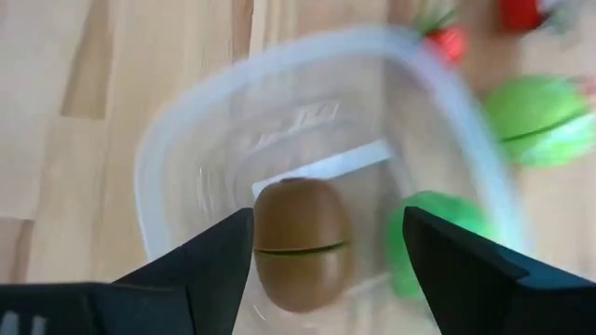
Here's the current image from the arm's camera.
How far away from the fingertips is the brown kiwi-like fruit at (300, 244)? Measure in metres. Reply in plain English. The straight-line distance between the gripper tips and the brown kiwi-like fruit at (300, 244) is 0.032 metres.
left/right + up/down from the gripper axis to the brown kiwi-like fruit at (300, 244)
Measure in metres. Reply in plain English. The in-plane displacement from the gripper axis to the brown kiwi-like fruit at (300, 244) amounts to 0.012 metres left and 0.023 metres down.
